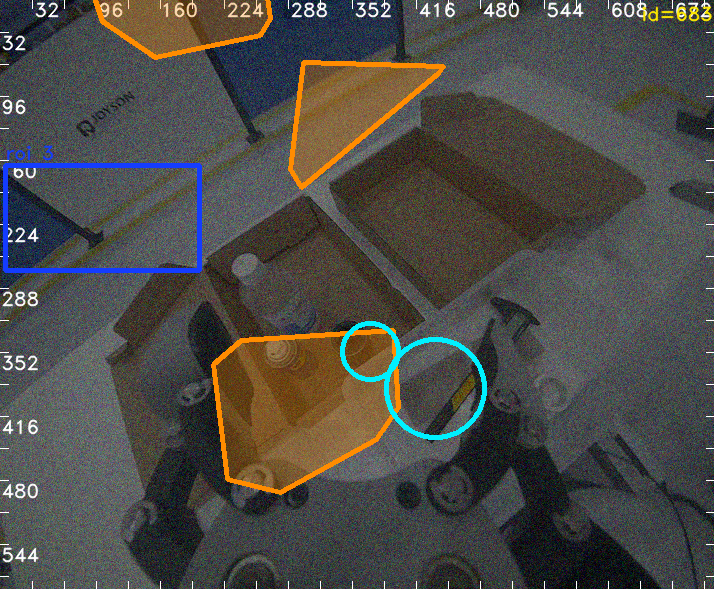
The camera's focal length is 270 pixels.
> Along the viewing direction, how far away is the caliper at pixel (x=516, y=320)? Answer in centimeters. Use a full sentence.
Looking through the camera, the caliper at pixel (x=516, y=320) is about 37.7cm away.
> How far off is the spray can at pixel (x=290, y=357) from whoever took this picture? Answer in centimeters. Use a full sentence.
In this image, the depth of the spray can at pixel (x=290, y=357) is roughly 32.9cm.
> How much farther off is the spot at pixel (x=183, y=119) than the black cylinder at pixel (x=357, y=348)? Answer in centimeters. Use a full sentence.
The spot at pixel (x=183, y=119) is farther from the camera than the black cylinder at pixel (x=357, y=348) by 146.9cm.
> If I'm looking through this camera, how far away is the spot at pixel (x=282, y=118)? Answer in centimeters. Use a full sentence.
In this image, the depth of the spot at pixel (x=282, y=118) is roughly 213.4cm.
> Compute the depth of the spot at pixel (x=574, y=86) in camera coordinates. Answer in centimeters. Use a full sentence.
The estimated depth of the spot at pixel (x=574, y=86) from the camera is 164.2cm.
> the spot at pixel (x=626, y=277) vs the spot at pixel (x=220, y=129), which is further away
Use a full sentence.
Checking the spot at pixel (x=626, y=277) against the spot at pixel (x=220, y=129), the farther from the camera turns out to be the spot at pixel (x=220, y=129).
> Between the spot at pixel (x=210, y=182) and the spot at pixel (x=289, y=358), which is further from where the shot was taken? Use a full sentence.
Between the spot at pixel (x=289, y=358) and the spot at pixel (x=210, y=182), the object deeper in the scene is the spot at pixel (x=210, y=182).
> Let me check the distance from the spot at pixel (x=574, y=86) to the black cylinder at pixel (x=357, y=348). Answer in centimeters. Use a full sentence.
The actual distance between the spot at pixel (x=574, y=86) and the black cylinder at pixel (x=357, y=348) is close to 251.2cm.
